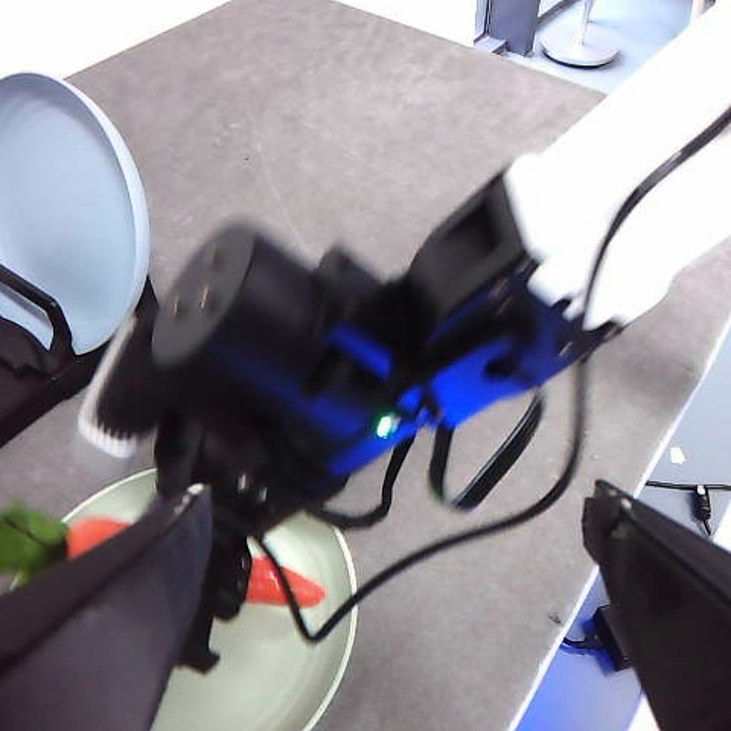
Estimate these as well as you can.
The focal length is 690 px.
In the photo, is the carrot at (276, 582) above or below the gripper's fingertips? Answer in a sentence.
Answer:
The carrot at (276, 582) appears below the gripper's fingertips in the photo.
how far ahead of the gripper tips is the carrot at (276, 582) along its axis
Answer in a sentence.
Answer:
Looking down the gripper's axis, the fingertips are behind the carrot at (276, 582) by 21.0 centimetres.
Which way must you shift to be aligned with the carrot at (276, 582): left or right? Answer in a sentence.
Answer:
With the gripper as reference, the carrot at (276, 582) sits to the left.
